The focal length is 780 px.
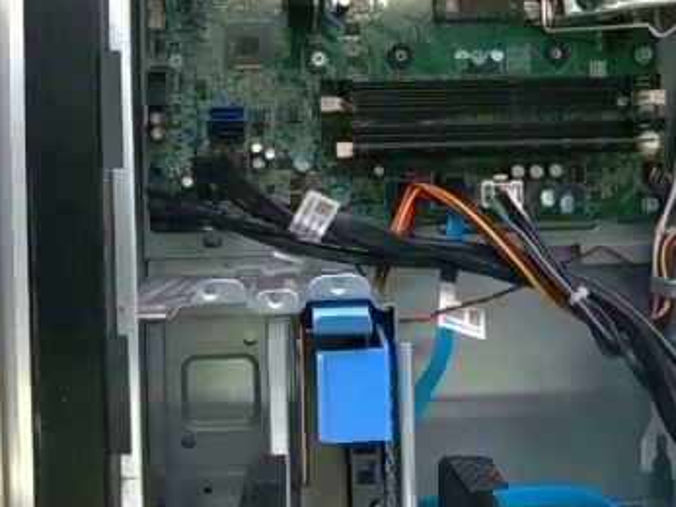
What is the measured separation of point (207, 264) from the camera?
0.356 meters

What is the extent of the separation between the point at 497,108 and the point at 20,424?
271mm

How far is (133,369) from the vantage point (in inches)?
8.20

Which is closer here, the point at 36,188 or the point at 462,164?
the point at 36,188

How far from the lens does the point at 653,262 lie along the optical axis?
0.378 meters

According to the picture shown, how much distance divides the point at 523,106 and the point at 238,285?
196mm

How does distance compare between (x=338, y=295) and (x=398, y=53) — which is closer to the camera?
(x=338, y=295)

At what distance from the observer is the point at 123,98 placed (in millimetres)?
204

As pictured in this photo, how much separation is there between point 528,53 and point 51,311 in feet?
0.847

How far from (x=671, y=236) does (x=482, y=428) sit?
12.8 centimetres

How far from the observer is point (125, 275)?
206mm

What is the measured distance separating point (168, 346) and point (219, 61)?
0.137 metres

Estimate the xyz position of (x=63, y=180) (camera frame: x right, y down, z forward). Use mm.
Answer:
(-71, -19, 197)

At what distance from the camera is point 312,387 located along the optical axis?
8.90 inches

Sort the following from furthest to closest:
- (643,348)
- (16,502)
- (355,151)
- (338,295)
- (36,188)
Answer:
(16,502) > (355,151) > (643,348) > (338,295) > (36,188)

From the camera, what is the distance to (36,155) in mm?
196

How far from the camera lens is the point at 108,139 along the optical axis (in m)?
0.202

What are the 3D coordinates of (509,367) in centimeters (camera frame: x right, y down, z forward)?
(8.5, 5.6, 39.0)

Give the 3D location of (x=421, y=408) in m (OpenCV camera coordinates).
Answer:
(0.033, 0.061, 0.314)

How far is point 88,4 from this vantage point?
19.6 centimetres

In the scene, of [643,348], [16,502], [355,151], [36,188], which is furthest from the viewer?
[16,502]

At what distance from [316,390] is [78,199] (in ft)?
0.279

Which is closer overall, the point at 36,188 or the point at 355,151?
the point at 36,188
